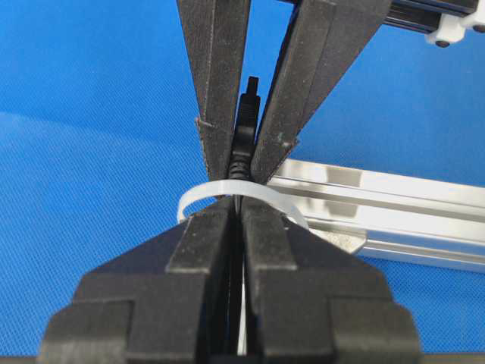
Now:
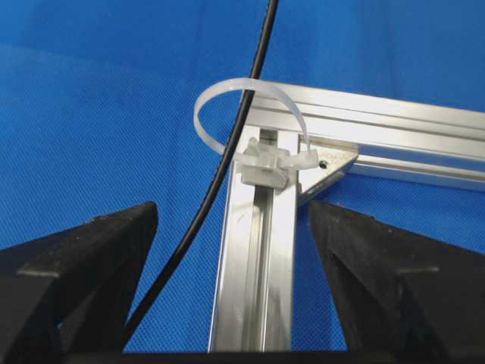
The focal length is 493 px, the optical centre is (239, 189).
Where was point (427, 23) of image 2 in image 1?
[439, 80]
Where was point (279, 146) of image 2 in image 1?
hidden
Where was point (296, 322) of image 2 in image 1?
out of view
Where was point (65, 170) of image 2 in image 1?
[36, 255]
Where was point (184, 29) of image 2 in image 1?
[175, 88]
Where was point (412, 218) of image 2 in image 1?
[429, 309]
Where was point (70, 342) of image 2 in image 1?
on the gripper
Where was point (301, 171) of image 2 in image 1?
hidden
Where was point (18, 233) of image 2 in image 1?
out of view
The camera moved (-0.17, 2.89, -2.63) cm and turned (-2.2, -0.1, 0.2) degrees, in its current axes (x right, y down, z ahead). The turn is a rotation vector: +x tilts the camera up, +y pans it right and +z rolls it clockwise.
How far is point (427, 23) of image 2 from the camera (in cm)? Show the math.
In image 1: (439, 80)
Lens distortion: small
Without the rotation = (439, 80) rotated by (2.2, 0.1, -0.2) degrees = (441, 59)
Shift in y = 59 - 23 = 36 px
Pixels from centre = 59 - 189 = -130 px
Depth = (focal length × move down - pixels from centre × move ahead) / shift = (493 × 2.89 - (-130) × (-2.63)) / 36 = (1424.77 - 341.9) / 36 = 1082.87 / 36 = 30.1 cm
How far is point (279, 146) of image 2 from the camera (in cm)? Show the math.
In image 1: hidden, so can't triangulate
Depth by eye ≈ 21.5 cm
